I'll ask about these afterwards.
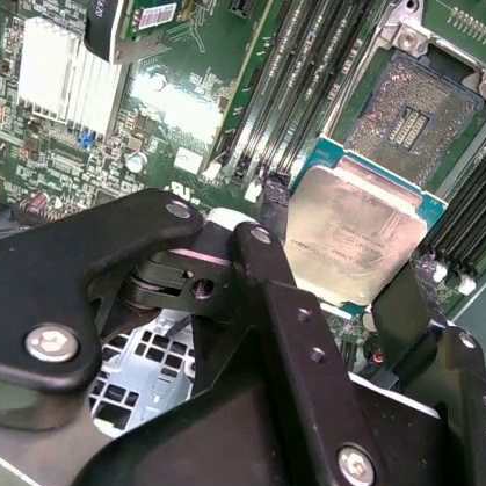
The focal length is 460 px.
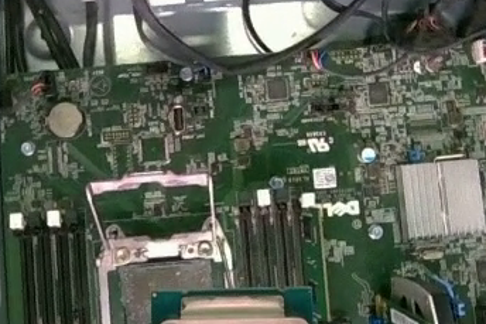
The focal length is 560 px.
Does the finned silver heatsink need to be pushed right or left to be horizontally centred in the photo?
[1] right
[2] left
2
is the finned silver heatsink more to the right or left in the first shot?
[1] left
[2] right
1
